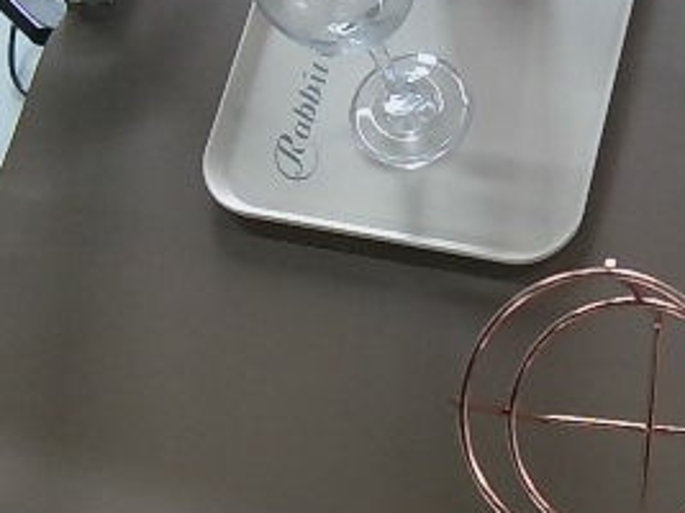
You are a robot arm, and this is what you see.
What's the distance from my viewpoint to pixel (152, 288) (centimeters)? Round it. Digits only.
69
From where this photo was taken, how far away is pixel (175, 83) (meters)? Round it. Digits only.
0.73
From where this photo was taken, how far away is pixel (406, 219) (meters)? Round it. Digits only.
0.66
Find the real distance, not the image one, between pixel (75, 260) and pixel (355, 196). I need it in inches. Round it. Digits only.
7
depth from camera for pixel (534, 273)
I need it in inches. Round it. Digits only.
25
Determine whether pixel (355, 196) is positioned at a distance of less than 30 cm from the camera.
no
